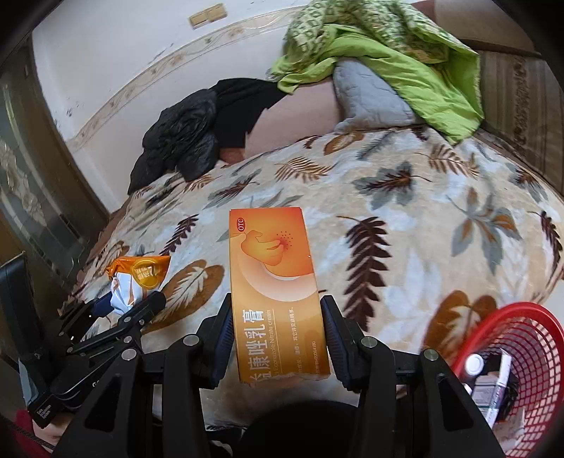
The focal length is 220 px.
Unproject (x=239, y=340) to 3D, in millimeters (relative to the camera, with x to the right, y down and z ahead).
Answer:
(-18, 46, 94)

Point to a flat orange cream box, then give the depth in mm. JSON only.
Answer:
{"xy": [275, 282], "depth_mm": 106}

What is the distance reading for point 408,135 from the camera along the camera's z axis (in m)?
0.460

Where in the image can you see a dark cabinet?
(32, 183)

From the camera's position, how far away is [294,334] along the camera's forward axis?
9.6 centimetres

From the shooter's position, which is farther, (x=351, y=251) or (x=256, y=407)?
(x=351, y=251)

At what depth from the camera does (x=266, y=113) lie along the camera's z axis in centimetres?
65.2

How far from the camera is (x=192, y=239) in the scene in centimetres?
41.4

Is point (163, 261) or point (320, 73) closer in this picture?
point (163, 261)

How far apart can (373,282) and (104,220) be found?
139.2cm

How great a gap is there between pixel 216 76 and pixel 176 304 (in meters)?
0.973

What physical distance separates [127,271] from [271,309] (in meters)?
0.141

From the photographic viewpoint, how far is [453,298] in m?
0.168

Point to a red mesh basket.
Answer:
(522,363)

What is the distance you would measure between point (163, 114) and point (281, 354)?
1.014 m

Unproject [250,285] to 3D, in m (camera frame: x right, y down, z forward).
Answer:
(-0.014, 0.021, 0.106)

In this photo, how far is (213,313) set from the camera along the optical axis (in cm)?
25.6

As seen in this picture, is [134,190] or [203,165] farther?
[134,190]

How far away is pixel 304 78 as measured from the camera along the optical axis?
1.967 ft

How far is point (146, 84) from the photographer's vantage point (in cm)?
68.7
